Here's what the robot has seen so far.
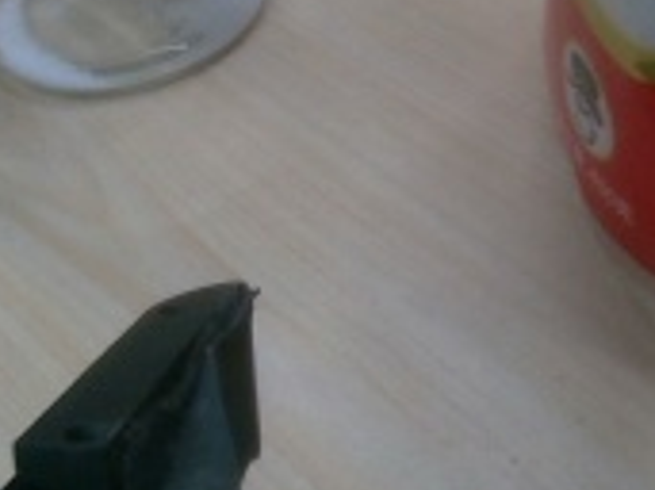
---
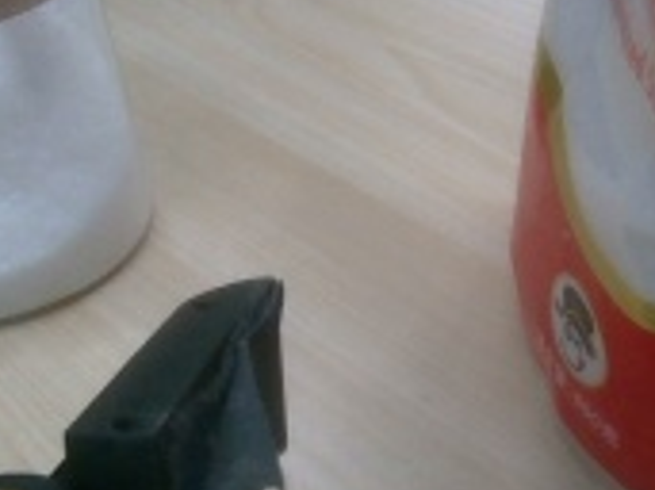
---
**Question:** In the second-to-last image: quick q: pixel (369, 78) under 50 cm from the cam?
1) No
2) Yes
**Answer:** 2

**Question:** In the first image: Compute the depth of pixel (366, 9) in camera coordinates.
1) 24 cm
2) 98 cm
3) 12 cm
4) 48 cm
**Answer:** 1

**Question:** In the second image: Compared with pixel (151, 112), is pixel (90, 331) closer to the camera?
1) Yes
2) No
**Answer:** 1

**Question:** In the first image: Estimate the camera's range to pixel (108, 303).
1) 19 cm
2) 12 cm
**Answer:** 1

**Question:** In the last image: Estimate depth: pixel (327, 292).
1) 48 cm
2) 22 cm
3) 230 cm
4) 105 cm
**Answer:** 2

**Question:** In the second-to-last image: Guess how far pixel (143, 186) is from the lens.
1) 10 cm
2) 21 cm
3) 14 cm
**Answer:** 2

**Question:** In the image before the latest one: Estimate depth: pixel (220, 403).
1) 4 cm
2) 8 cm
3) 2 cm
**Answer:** 2

